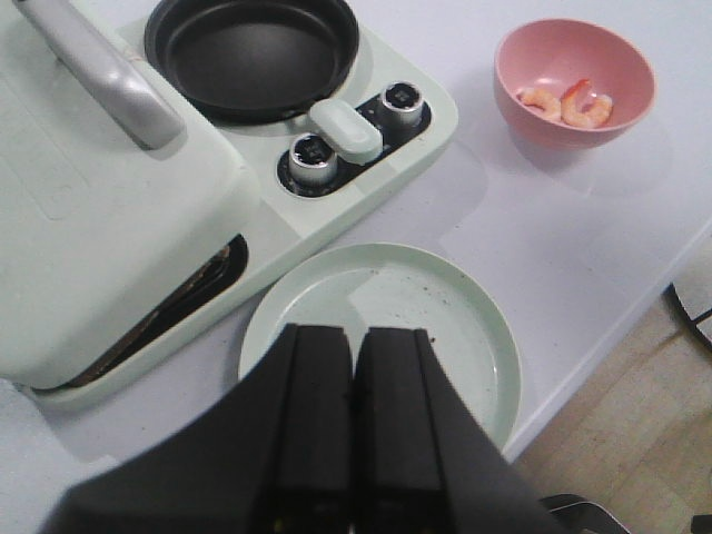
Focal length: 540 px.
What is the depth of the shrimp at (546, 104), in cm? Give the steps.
Real size ≈ 3.9 cm
Opposite edges: (524, 89), (560, 114)
Size in pixels = √((560 - 524)² + (114 - 89)²) = 44 px
Distance from the camera = focal length × real size / size in pixels = 540 × 3.9 / 44 = 47.9 cm
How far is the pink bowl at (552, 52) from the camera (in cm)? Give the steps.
Real size ≈ 13.6 cm
Opposite edges: (494, 83), (654, 83)
Size in pixels = 654 - 494 = 160 px
Distance from the camera = focal length × real size / size in pixels = 540 × 13.6 / 160 = 45.9 cm
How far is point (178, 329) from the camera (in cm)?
32.3
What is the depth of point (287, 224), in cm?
36.4
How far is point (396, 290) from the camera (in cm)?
40.3
